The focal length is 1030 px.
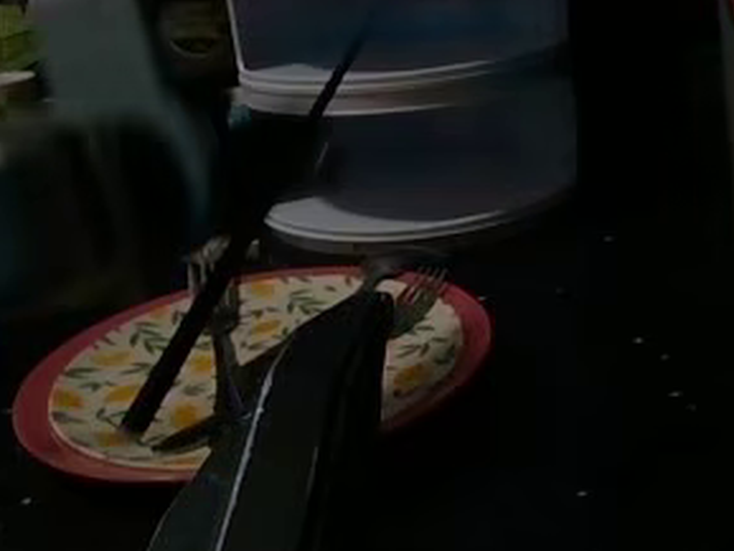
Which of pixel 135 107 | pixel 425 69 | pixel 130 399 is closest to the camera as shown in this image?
pixel 135 107

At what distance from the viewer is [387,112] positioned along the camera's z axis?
1.995ft

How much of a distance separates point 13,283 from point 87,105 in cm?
6.6

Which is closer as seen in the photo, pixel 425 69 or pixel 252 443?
pixel 252 443

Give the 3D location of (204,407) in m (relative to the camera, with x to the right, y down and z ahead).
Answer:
(-0.069, 0.055, 0.464)

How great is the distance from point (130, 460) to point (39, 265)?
0.128 meters

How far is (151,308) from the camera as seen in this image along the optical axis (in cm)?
54.7

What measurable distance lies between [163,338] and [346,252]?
6.01 inches

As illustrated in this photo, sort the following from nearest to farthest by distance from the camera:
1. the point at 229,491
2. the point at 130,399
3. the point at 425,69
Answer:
the point at 229,491 < the point at 130,399 < the point at 425,69

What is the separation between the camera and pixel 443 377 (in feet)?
1.455

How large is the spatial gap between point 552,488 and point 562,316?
0.481 feet

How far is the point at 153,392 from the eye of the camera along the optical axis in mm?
449

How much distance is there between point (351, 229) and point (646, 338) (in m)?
0.215

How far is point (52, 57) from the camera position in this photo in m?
0.351

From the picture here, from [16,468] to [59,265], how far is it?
0.158 metres

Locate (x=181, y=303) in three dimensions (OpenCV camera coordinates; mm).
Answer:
(-94, 12, 550)

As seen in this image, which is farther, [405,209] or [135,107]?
[405,209]

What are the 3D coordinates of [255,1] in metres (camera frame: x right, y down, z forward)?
(-0.068, -0.169, 0.625)

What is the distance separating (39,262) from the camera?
326 millimetres

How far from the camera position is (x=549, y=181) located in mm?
645

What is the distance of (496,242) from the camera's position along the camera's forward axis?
0.627m

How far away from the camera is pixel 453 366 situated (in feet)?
1.479

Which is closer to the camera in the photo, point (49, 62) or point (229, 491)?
point (229, 491)
